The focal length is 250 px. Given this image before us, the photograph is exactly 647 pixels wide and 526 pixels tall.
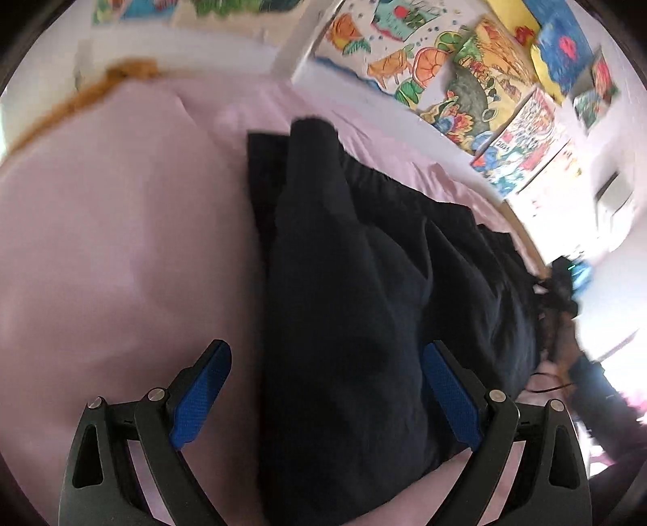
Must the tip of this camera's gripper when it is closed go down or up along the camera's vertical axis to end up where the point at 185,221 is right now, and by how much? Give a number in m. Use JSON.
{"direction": "up", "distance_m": 0.066}

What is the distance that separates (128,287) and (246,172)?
0.135 m

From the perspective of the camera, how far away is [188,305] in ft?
0.355

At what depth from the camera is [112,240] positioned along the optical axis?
0.090 meters

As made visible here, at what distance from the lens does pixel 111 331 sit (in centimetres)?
7.5

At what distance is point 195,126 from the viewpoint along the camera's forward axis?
0.596 ft

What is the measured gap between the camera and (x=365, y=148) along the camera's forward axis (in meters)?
0.330

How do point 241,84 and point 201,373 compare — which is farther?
point 241,84

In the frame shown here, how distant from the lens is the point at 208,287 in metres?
0.121

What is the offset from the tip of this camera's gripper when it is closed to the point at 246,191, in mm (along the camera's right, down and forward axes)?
(-59, -98, 46)

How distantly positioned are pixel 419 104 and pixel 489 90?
0.194 meters

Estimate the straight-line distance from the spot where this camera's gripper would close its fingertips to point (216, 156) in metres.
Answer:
0.165

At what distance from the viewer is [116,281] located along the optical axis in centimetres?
8.5

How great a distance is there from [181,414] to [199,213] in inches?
4.65

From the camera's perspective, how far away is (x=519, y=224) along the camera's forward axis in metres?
0.599

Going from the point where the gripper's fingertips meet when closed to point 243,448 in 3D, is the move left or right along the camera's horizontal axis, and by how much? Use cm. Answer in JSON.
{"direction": "left", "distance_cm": 3.8}

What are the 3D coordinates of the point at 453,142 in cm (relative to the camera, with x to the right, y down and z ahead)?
(33.9, -35.2, 54.3)

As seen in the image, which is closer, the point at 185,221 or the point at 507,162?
the point at 185,221

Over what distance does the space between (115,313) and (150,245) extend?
0.134 feet

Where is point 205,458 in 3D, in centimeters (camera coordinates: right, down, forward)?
(-5.2, 7.9, 7.9)

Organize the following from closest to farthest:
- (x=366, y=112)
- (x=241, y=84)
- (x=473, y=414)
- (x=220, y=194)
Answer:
(x=473, y=414), (x=220, y=194), (x=241, y=84), (x=366, y=112)

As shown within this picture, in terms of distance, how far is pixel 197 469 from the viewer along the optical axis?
0.074 m

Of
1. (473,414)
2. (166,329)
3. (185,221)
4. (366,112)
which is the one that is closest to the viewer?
(473,414)

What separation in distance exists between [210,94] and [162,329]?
11.43 inches

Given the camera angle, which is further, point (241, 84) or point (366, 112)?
point (366, 112)

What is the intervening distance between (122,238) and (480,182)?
33.66 inches

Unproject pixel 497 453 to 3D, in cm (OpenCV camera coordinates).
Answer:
(4.4, 4.6, 4.2)
